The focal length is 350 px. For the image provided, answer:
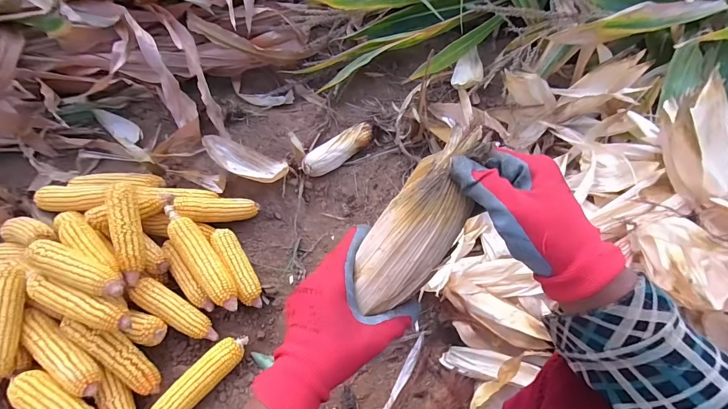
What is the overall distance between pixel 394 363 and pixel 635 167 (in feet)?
2.02

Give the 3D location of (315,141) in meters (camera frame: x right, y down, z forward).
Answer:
(-0.135, -0.174, 0.967)

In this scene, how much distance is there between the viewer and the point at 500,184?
0.26 metres

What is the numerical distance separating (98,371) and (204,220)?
328 mm

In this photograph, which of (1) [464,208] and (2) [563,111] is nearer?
(1) [464,208]

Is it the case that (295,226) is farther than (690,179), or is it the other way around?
(295,226)

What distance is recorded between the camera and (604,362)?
26.4 centimetres

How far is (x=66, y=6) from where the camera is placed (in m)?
0.93

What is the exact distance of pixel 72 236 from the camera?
2.206 feet

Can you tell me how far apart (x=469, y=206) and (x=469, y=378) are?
50.3 cm

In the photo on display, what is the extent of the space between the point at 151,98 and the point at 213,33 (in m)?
0.26

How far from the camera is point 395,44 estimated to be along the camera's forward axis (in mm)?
1030

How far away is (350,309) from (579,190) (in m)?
0.64

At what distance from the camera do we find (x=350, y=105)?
1018 mm

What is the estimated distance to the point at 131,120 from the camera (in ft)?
3.21

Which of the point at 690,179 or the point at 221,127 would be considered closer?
the point at 690,179

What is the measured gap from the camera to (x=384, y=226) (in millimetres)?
284

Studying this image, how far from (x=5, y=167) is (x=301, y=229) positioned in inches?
33.56

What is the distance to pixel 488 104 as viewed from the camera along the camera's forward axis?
1015 mm

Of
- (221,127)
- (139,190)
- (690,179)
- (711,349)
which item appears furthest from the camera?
(221,127)

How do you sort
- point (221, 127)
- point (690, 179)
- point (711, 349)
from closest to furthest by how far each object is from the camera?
point (711, 349) → point (690, 179) → point (221, 127)

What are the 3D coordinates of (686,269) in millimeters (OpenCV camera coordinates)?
(437, 88, 475)

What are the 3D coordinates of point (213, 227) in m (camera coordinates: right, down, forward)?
(-0.346, 0.052, 0.805)
